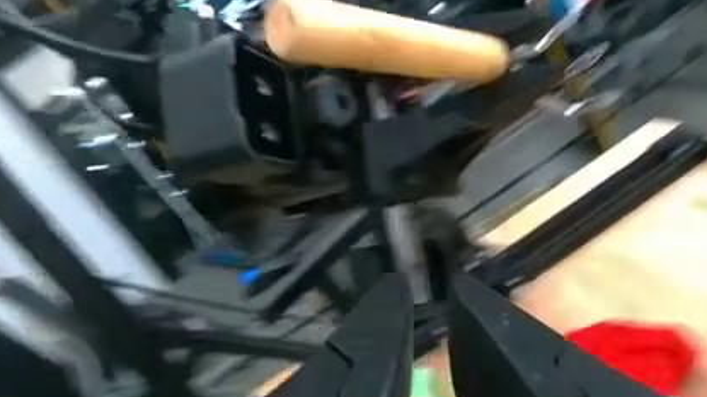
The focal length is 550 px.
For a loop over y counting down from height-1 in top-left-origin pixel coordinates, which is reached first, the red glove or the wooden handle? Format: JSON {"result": "the red glove"}
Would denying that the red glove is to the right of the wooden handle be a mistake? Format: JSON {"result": "yes"}
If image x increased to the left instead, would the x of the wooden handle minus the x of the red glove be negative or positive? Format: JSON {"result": "positive"}
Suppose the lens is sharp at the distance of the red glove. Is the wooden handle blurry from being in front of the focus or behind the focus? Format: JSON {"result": "in front of the focus"}
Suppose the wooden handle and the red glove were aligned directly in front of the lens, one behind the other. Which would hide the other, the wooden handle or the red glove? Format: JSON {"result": "the wooden handle"}
